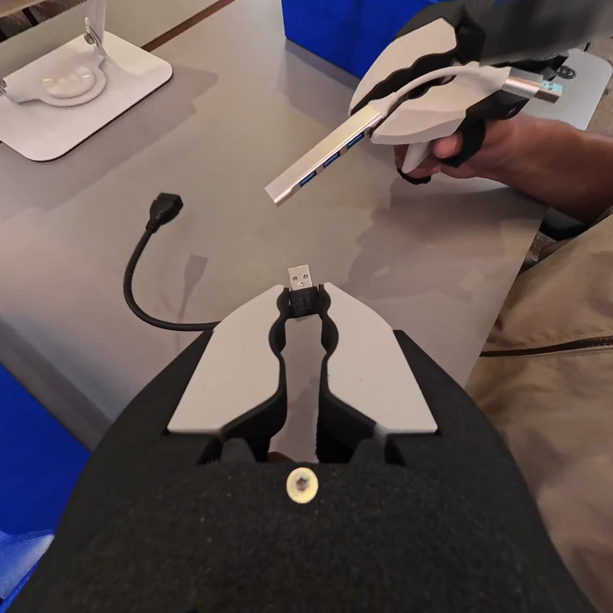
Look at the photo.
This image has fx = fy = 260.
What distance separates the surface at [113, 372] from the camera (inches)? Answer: 8.9 in
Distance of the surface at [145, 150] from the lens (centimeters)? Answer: 31.5 cm
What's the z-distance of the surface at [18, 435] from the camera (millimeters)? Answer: 162 mm
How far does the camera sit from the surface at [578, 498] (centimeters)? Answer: 16.4 cm
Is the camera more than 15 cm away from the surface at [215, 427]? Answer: nope
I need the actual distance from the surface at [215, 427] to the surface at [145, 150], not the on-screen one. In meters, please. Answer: 0.379 m
